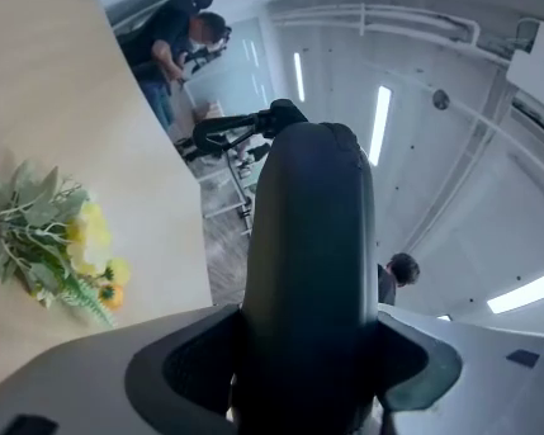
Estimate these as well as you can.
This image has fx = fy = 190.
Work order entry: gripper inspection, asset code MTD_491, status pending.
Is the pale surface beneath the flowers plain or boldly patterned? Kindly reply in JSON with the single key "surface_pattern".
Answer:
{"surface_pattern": "plain"}
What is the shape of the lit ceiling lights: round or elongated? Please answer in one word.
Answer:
Elongated
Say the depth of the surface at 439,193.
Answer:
7.5 ft
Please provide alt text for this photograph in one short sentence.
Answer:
A wide-angle view from a robot's wrist shows a dark gripper, flowers on a pale surface, and people in a room with bright ceiling lights.
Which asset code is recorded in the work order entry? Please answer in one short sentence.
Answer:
The recorded asset code is MTD_491.
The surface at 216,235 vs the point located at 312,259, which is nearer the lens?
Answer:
the point located at 312,259
